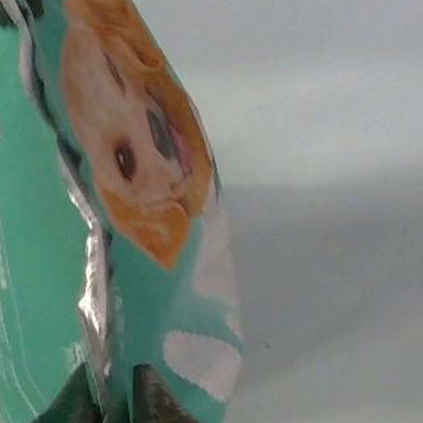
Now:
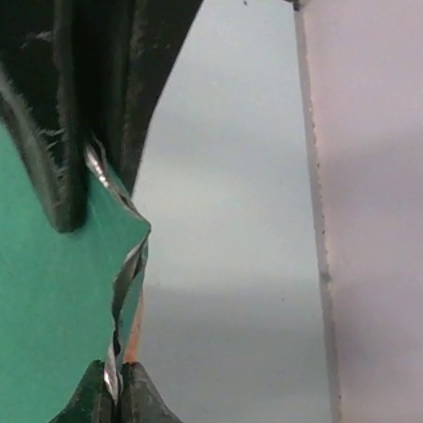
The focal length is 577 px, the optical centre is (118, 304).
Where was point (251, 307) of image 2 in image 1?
[406, 195]
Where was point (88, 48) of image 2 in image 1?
moved
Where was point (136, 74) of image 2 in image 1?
moved
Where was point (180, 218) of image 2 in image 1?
[306, 111]
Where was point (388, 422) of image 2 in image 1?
out of view
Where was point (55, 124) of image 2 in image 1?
moved
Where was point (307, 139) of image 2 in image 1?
out of view
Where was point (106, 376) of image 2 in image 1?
on the gripper
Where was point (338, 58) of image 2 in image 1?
out of view
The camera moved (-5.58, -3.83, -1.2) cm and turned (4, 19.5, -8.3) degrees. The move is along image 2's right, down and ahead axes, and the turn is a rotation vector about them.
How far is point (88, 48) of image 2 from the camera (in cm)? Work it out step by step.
Same point in image 1: it moved, so can't triangulate
Depth ≈ 12.1 cm
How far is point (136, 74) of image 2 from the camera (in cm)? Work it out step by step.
Same point in image 1: it moved, so can't triangulate
Depth ≈ 11.2 cm
